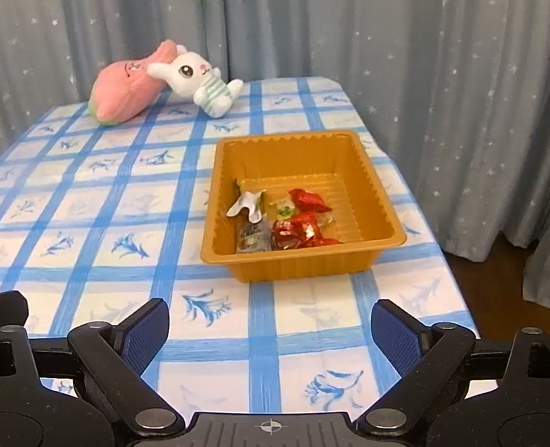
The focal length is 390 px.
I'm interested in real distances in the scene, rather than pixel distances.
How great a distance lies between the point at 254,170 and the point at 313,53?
0.560m

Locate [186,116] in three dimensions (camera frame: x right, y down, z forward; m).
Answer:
(-0.190, -0.230, 0.815)

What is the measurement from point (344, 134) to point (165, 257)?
0.318 metres

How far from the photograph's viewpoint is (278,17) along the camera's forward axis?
894 millimetres

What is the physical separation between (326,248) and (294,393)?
14.5 cm

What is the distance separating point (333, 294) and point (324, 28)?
796 millimetres

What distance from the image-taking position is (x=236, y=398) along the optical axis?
332 millimetres

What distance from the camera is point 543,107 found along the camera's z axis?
3.307 ft

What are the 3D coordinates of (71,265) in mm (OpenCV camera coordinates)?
(-271, 58, 475)

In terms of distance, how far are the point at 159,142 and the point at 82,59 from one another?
18.95 inches

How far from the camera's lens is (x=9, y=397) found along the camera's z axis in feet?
0.178

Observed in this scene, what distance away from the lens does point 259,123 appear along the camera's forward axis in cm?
76.3

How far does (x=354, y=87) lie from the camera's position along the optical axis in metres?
1.051

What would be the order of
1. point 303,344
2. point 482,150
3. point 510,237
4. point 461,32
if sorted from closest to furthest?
point 303,344 → point 461,32 → point 482,150 → point 510,237

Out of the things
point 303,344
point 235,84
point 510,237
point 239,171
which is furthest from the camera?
point 510,237

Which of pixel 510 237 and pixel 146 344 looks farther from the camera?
pixel 510 237

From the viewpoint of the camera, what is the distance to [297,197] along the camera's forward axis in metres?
0.531

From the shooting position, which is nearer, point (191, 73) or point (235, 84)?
point (191, 73)

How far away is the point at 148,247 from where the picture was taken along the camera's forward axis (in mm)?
499

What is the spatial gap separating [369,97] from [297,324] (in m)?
0.844

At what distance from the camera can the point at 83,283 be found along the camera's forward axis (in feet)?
1.474

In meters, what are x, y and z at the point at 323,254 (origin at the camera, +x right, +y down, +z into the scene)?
(0.048, 0.031, 0.388)

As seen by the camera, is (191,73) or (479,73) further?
(479,73)
